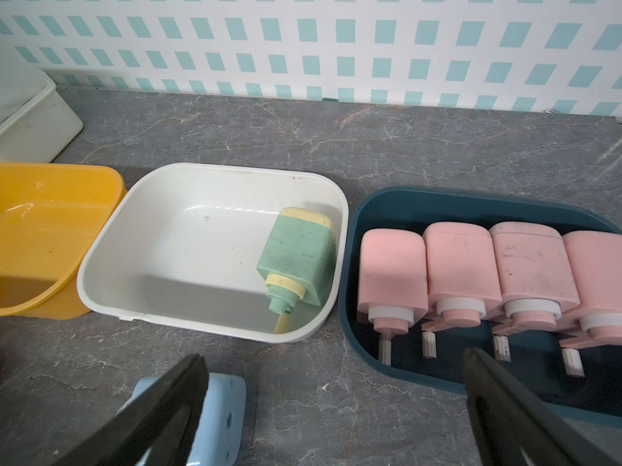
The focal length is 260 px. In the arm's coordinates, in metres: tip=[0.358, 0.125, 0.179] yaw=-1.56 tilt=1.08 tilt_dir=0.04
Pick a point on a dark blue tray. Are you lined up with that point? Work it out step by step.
Dark blue tray: pixel (449, 193)
Going straight down, the gripper lands at: (344, 404)
Gap right in the image ≈ 0.111 m
Gap up in the image ≈ 0.165 m
Image right, in the arm's axes = (cos(yaw), sin(yaw)) = (cos(-1.56), sin(-1.56)) = (0.011, -1.000)
Image up, in the arm's axes = (-sin(yaw), cos(yaw)) = (1.000, 0.011)
Move = gap right × image right + gap up × image up = 0.111 × (0.011, -1.000) + 0.165 × (1.000, 0.011) = (0.166, -0.109) m
New position = tip + move = (0.358, 0.125) + (0.166, -0.109) = (0.524, 0.016) m
Length of the move = √(0.166² + (-0.109)²) = 0.199 m
Lined up (within 0.02 m)? 0.199 ≥ 0.02, so no
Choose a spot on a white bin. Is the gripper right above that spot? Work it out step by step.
White bin: pixel (223, 170)
Going straight down, the gripper lands at: (344, 404)
Gap right in the image ≈ -0.134 m
Gap up in the image ≈ 0.209 m
Image right, in the arm's axes = (cos(yaw), sin(yaw)) = (cos(-1.56), sin(-1.56)) = (0.011, -1.000)
Image up, in the arm's axes = (-sin(yaw), cos(yaw)) = (1.000, 0.011)
Move = gap right × image right + gap up × image up = -0.134 × (0.011, -1.000) + 0.209 × (1.000, 0.011) = (0.208, 0.136) m
New position = tip + move = (0.358, 0.125) + (0.208, 0.136) = (0.566, 0.261) m
Length of the move = √(0.208² + 0.136²) = 0.249 m
Lined up (within 0.02 m)? 0.249 ≥ 0.02, so no
